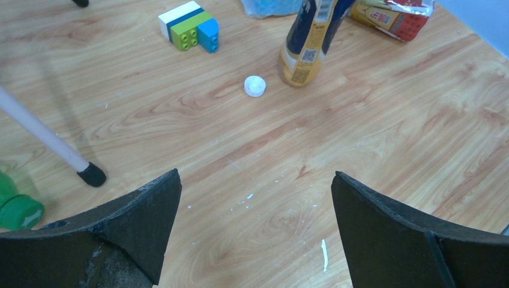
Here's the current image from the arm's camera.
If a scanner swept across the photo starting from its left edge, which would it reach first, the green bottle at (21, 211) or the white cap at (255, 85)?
the green bottle
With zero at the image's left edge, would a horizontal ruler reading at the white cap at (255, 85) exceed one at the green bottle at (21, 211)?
yes
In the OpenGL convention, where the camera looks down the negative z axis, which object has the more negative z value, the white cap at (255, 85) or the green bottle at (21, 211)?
the white cap
